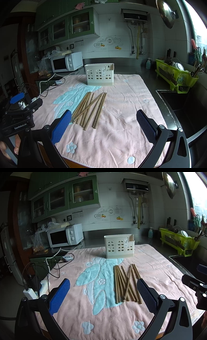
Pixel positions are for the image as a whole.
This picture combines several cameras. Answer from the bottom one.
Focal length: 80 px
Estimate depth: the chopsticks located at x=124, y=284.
About 31.6 cm from the camera.
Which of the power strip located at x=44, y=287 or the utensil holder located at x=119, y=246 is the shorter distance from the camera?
The power strip sits closer.
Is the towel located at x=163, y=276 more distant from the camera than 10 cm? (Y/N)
Y
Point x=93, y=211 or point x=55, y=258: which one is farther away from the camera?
Point x=93, y=211 is the farther one.
